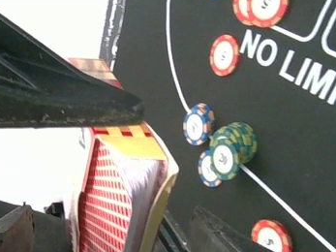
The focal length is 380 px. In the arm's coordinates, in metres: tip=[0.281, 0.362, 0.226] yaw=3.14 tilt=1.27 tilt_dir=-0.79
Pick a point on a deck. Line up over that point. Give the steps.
Deck: pixel (111, 238)
Spot straight below the gripper: (110, 214)
Gap right in the image ≈ 0.029 m
Gap up in the image ≈ 0.000 m
Image right, in the arm's axes = (cos(yaw), sin(yaw)) = (cos(3.14), sin(3.14)) = (-1.000, 0.002)
Image up, in the arm's axes = (-sin(yaw), cos(yaw)) = (-0.002, -1.000)
Move = gap right × image right + gap up × image up = 0.029 × (-1.000, 0.002) + 0.000 × (-0.002, -1.000) = (-0.029, 0.000) m
New position = tip + move = (0.281, 0.362) + (-0.029, 0.000) = (0.252, 0.362) m
Length of the move = √((-0.029)² + 0.000²) = 0.029 m
Already lined up (within 0.02 m)? 0.029 ≥ 0.02, so no
